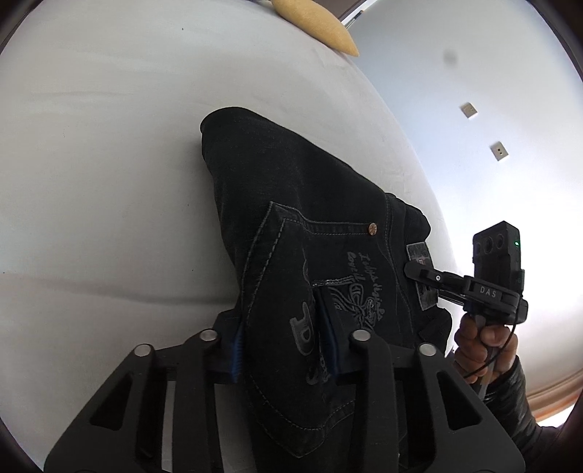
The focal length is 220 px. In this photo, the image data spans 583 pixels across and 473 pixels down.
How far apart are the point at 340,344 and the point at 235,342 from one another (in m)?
0.038

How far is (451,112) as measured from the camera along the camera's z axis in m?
1.089

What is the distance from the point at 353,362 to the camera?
0.216 feet

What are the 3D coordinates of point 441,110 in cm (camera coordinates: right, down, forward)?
(107.5, -87.3, 111.8)

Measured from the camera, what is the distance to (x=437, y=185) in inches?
51.07

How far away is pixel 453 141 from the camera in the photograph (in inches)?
45.26

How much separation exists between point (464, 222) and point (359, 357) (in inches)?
66.59

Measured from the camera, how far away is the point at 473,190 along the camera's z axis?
1156 mm

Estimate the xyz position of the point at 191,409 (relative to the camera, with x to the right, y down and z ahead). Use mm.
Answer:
(-24, 44, 42)

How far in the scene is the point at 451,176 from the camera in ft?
4.018

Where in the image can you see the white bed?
(109, 145)

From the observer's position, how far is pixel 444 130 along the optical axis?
1.154 meters

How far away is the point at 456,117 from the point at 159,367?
5.981 feet

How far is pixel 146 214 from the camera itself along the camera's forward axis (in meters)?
0.112

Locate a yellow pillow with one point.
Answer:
(313, 22)
